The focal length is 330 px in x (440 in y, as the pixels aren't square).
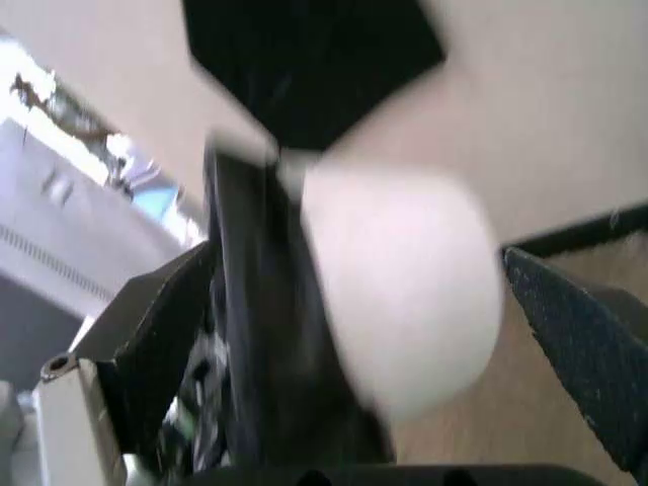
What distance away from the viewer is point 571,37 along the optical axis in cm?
40.1

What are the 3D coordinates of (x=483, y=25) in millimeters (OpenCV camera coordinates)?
(212, -212, 422)

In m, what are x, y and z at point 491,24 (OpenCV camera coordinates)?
(0.220, -0.211, 0.418)

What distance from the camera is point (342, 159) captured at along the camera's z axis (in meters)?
0.626

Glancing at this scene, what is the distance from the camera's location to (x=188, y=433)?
0.963 metres

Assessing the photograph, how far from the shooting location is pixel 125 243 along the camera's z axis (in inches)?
51.77

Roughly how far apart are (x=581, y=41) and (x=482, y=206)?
0.829 feet

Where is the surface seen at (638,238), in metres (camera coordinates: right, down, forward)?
(0.535, -0.006, 0.545)

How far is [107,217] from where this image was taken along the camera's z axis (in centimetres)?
129.2

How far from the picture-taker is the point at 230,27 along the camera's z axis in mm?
479

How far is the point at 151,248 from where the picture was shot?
1374 mm

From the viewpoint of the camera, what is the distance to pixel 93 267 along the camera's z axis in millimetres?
1238

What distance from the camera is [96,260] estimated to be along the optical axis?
4.089 feet

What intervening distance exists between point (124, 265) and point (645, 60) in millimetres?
1502
